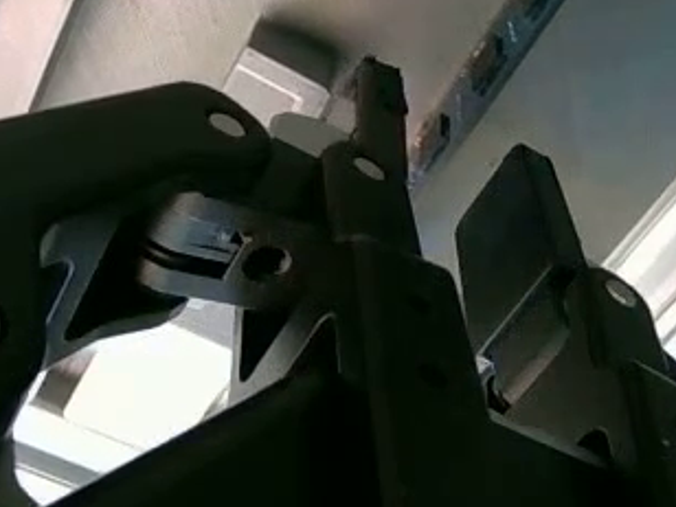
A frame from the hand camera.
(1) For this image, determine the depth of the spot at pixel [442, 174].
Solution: It's about 17.9 centimeters away.
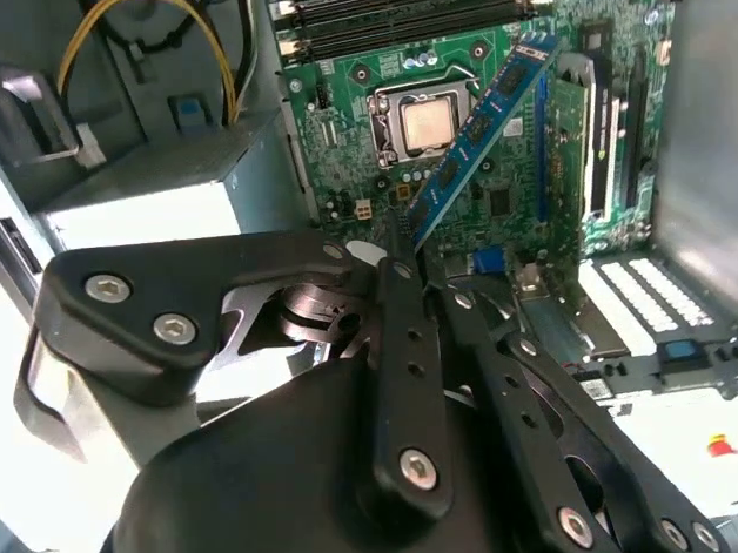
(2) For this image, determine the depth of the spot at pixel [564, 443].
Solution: It's about 10.3 centimeters away.
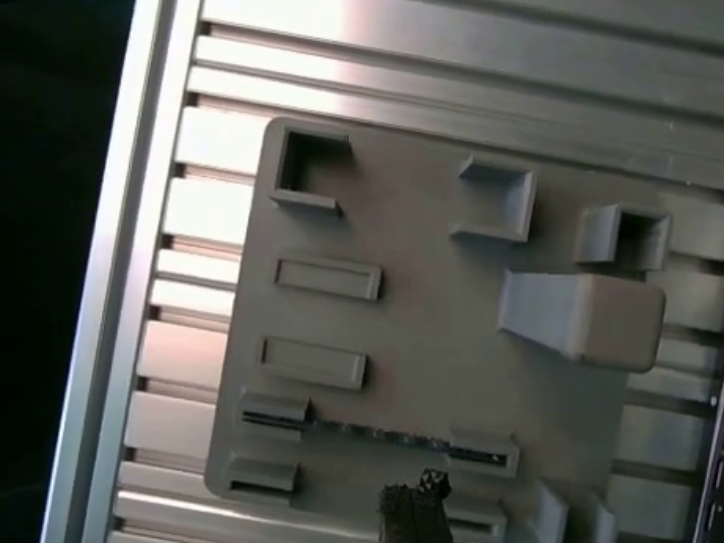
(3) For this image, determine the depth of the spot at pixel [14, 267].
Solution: It's about 117.2 centimeters away.
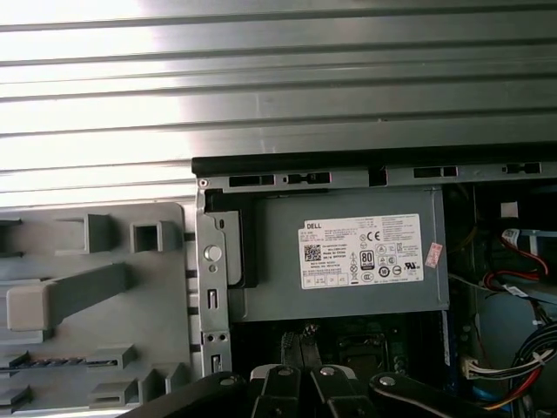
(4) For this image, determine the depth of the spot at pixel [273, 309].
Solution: It's about 21.4 centimeters away.
